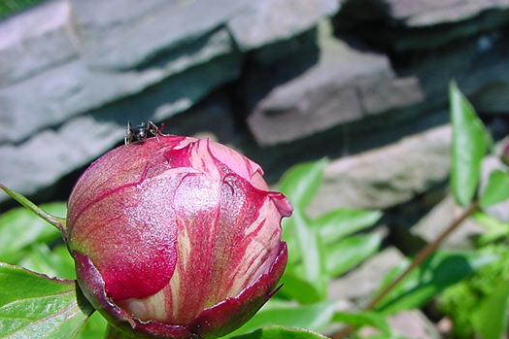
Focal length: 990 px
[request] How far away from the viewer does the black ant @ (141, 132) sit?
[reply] 0.195 m.
